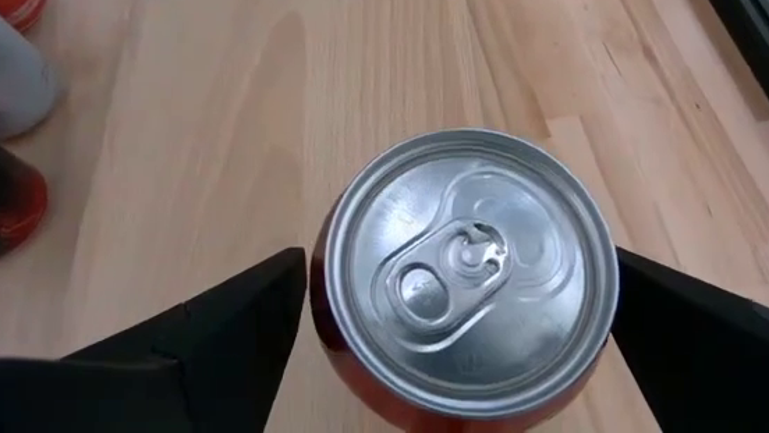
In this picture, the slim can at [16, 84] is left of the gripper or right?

left

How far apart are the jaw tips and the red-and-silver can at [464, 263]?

2.7 centimetres

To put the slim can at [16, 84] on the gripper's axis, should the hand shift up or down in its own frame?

up

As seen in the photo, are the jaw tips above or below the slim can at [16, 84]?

below

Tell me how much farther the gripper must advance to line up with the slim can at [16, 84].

16.2 centimetres

